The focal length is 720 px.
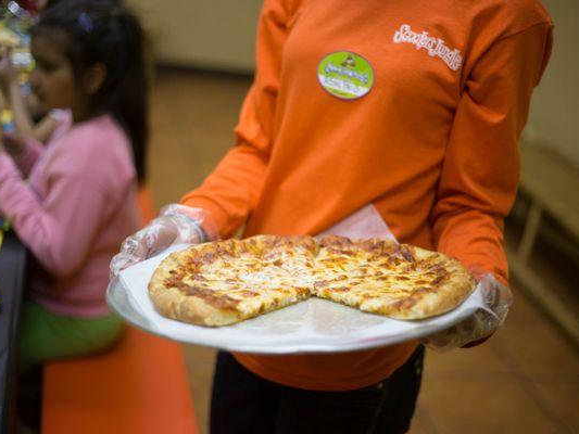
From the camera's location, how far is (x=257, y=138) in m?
1.38

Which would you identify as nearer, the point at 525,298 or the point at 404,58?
the point at 404,58

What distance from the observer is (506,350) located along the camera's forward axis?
9.52ft

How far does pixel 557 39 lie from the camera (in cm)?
307

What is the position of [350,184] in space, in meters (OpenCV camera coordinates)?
(0.10, -0.05, 1.22)

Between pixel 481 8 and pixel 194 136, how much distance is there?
3622mm

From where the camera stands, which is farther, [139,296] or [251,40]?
[251,40]

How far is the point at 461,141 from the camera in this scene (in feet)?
3.89

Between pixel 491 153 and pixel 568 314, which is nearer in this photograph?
pixel 491 153

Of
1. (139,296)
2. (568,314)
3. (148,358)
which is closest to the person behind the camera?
(139,296)

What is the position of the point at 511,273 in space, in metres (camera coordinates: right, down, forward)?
(1.05, 0.27, 3.41)

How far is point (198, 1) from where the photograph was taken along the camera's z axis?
551 cm

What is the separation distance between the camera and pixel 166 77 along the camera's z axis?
5.66 meters

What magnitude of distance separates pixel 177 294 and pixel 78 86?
1.04 m

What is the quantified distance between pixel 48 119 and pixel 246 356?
1473mm

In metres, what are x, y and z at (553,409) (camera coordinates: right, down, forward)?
(0.96, 0.70, 2.60)

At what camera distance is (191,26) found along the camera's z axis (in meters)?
5.58

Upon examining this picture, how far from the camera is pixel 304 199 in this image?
4.20 feet

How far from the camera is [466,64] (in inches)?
45.4

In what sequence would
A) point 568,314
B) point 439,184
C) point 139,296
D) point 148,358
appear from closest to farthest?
point 139,296, point 439,184, point 148,358, point 568,314

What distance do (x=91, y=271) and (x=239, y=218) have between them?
2.45ft

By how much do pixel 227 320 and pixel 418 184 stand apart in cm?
44

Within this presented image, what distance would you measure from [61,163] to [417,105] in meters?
0.97
